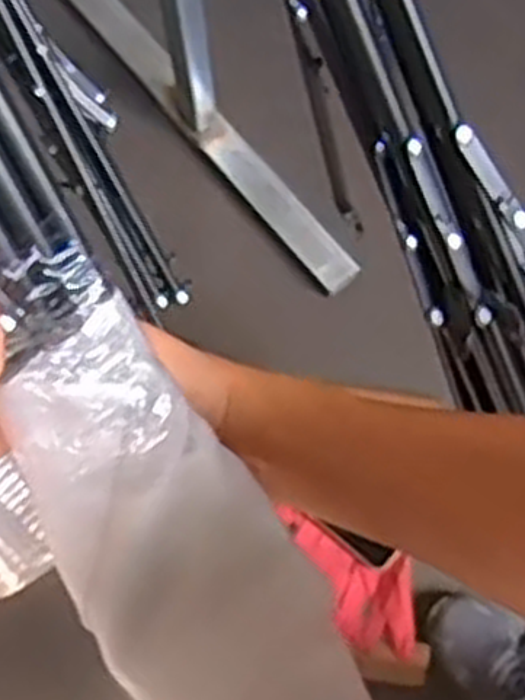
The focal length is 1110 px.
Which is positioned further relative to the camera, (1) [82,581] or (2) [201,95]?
(2) [201,95]

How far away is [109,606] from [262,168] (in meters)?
1.069

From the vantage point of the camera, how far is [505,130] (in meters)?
1.430

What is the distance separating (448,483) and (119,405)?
0.405 ft

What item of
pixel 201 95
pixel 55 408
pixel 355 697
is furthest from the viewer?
pixel 201 95

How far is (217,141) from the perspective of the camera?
142.4cm

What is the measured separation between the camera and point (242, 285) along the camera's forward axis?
4.632 feet

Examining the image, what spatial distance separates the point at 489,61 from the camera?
1.435m

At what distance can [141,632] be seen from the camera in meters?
0.393

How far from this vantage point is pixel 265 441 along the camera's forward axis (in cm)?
44.2

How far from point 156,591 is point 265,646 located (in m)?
0.042

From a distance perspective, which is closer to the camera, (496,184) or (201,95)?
(496,184)

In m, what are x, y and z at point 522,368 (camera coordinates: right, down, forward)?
(0.110, 0.007, 0.479)

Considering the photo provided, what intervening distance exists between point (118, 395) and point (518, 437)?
14.5cm

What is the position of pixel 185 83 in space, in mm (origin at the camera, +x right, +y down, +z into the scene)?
(-100, -346, 1416)

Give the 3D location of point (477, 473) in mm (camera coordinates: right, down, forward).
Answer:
(76, 43, 407)

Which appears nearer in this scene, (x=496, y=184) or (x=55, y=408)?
(x=55, y=408)

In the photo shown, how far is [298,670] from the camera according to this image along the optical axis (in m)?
0.399

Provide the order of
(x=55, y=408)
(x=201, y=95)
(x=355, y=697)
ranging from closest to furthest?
(x=55, y=408) < (x=355, y=697) < (x=201, y=95)

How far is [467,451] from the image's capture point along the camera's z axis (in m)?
0.411

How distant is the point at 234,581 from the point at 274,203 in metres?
1.051

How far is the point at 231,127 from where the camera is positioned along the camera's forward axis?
141.6cm

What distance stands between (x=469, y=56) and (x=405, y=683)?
790 mm
